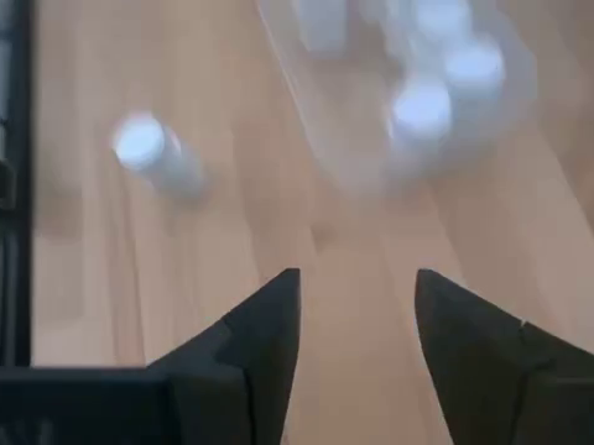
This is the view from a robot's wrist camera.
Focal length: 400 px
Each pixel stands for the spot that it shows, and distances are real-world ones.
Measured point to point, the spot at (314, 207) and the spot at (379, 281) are 0.074 meters apart.
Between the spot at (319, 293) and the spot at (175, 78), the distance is 0.241 meters.
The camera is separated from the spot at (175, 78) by 0.374 meters.
